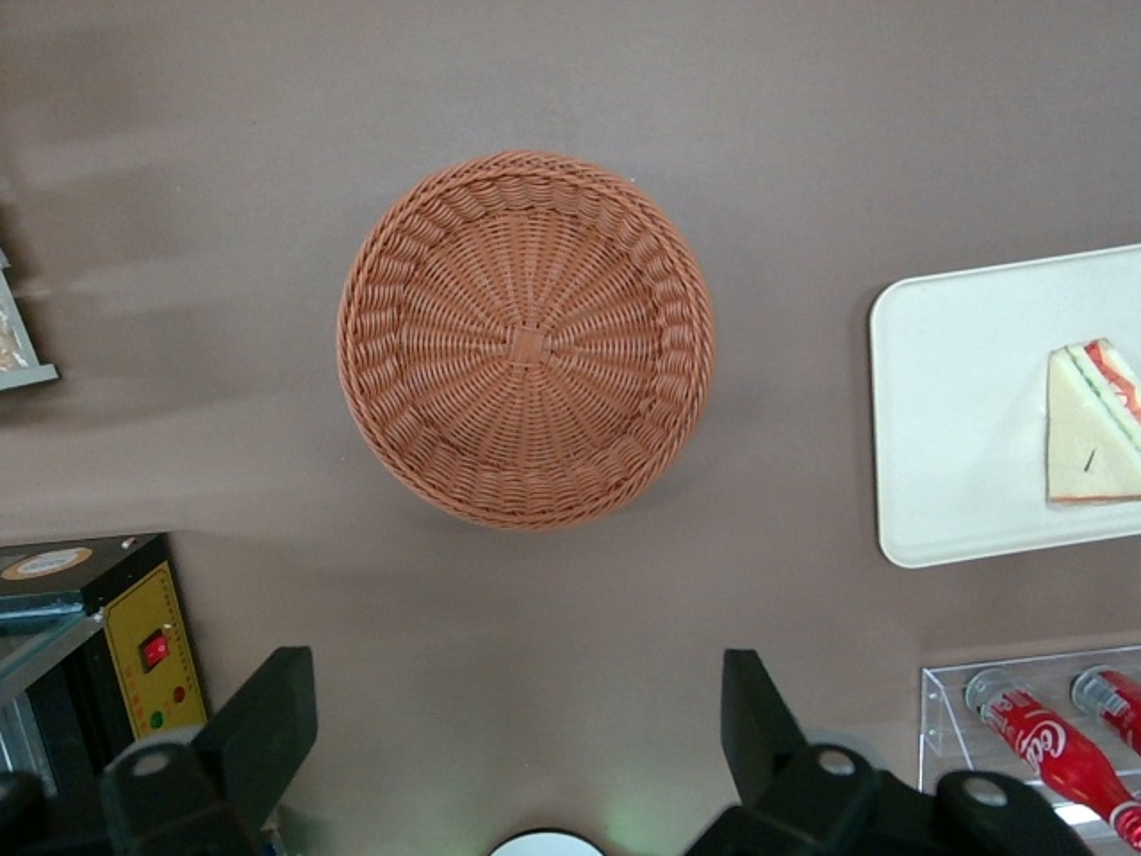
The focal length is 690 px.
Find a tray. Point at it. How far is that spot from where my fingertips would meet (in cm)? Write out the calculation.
Where the fingertips would meet: at (524, 659), depth ≈ 16.3 cm
Tray: at (947, 411), depth ≈ 61.4 cm
Forward = object depth - fingertip depth = 61.4 - 16.3 = 45.1 cm
Right of the fingertips ≈ 34.4 cm
Down from the fingertips ≈ -7.6 cm
Total distance = sqrt(forward^2 + right^2 + down^2) = sqrt(45.1^2 + 34.4^2 + (-7.6)^2) = 57.2 cm
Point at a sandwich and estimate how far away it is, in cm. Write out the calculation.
Pixel: (1091, 425)
Edge pixels: (1093, 339), (1093, 502)
Size in the image = 502 - 339 = 163 px
Actual size ≈ 14.1 cm
Depth = focal length * actual size / size in the image = 690 * 14.1 / 163 = 59.7 cm
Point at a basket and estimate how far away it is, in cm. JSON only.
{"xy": [526, 337], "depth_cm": 57.6}
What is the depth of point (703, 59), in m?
0.541
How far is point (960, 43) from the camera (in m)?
0.544
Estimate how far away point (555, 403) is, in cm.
59.0
